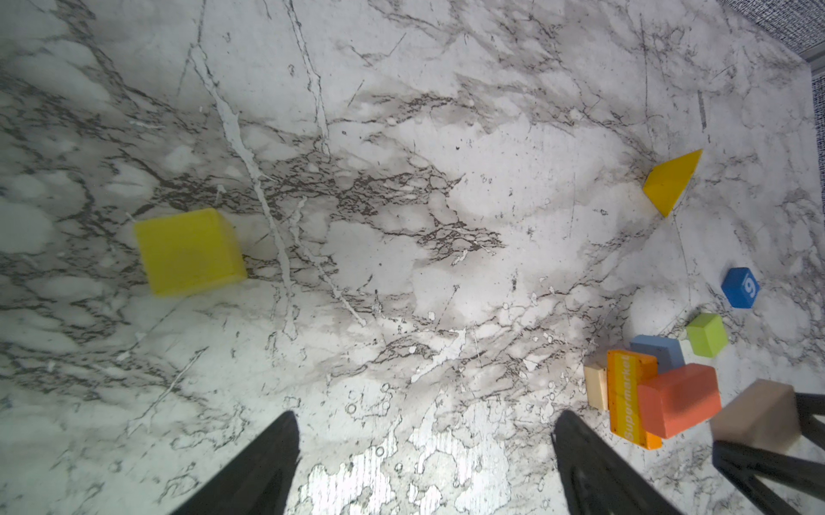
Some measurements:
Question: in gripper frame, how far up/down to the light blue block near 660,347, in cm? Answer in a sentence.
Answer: In the end effector's frame, the vertical correction needed to align with the light blue block near 660,347 is 5.9 cm down.

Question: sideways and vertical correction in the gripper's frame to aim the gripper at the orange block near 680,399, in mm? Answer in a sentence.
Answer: To center the orange block near 680,399 on the tool axis, the gripper moves 166 mm right and 68 mm down.

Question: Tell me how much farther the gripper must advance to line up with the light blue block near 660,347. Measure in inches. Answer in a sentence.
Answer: The gripper's remaining advance to be level with the light blue block near 660,347 is 4.0 in.

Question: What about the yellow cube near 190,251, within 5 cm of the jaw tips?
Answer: nope

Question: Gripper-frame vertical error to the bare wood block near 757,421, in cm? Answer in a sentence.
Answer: The up/down offset of the bare wood block near 757,421 from the tool axis, in the gripper's frame, is 4.9 cm down.

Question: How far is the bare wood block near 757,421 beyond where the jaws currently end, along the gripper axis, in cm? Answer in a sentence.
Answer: The axial distance from the jaws to the bare wood block near 757,421 is 3.7 cm.

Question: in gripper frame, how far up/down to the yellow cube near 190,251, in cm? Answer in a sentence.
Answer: For the arm to point straight at the yellow cube near 190,251, its up/down shift in the gripper frame is 3.7 cm up.

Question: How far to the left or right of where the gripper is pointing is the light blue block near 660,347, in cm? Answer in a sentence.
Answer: In the left-right direction, the light blue block near 660,347 is displaced from the claw by 17.6 cm right.

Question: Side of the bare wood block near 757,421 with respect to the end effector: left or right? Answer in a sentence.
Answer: With the gripper as reference, the bare wood block near 757,421 sits to the right.

